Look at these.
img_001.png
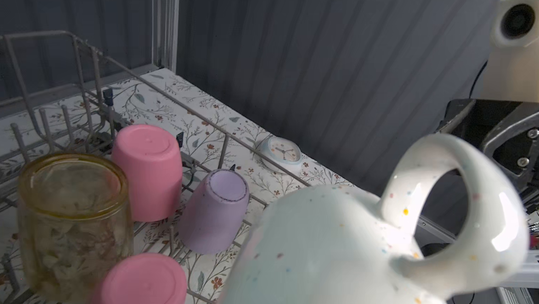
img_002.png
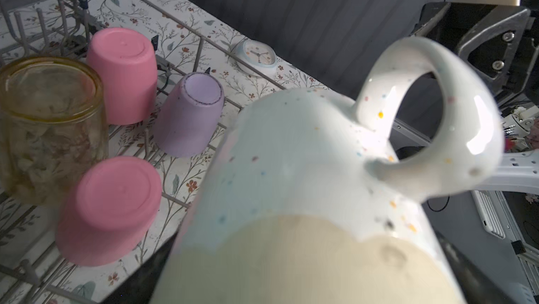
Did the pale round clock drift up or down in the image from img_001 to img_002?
up

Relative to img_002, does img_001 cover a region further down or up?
up

